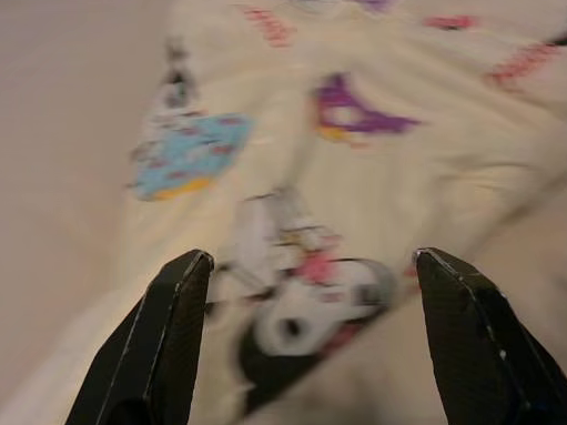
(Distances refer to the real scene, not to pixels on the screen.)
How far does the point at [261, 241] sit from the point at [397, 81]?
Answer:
276 mm
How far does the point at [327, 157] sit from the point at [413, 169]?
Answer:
87 mm
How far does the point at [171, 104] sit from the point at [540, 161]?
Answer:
429 mm
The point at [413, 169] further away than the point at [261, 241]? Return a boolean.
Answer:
true
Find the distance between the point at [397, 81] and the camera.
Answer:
525 mm
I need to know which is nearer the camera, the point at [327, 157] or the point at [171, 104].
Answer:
the point at [327, 157]
